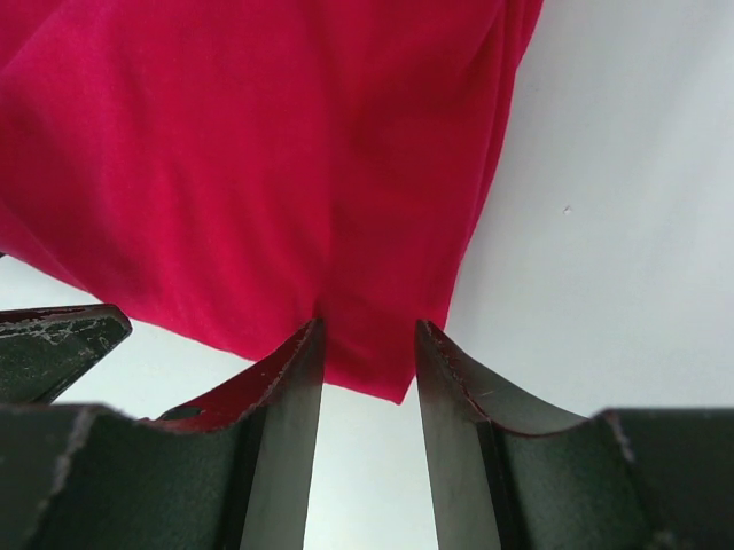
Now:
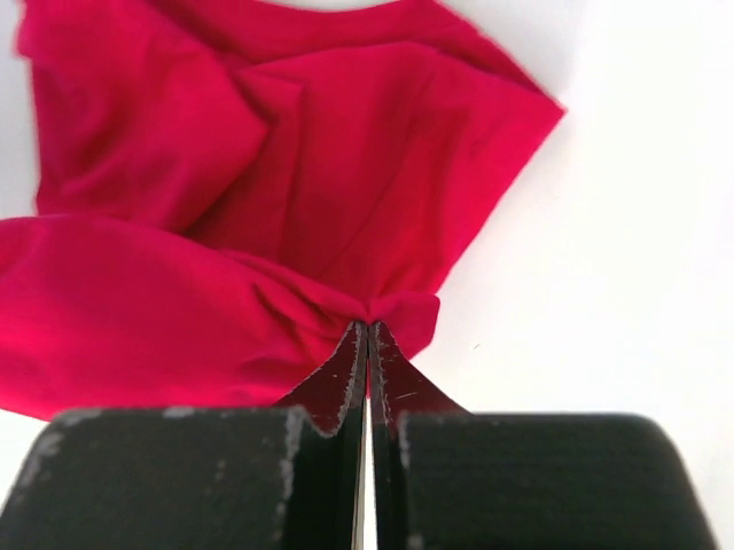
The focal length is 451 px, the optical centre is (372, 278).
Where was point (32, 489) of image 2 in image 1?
on the gripper
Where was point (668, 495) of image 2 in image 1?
on the gripper
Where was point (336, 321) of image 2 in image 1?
moved
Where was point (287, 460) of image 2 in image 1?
on the gripper
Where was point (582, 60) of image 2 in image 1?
out of view
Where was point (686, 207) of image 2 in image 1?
out of view
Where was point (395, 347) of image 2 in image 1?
on the gripper
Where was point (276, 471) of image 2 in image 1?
on the gripper
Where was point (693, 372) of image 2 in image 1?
out of view
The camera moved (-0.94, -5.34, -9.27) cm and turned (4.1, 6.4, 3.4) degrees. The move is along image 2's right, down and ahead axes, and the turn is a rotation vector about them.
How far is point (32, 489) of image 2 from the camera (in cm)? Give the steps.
Match in image 1: it moves with the camera, so can't triangulate
Depth ≈ 3.1 cm
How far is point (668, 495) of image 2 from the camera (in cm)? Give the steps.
Match in image 1: it moves with the camera, so can't triangulate
Depth ≈ 3.1 cm
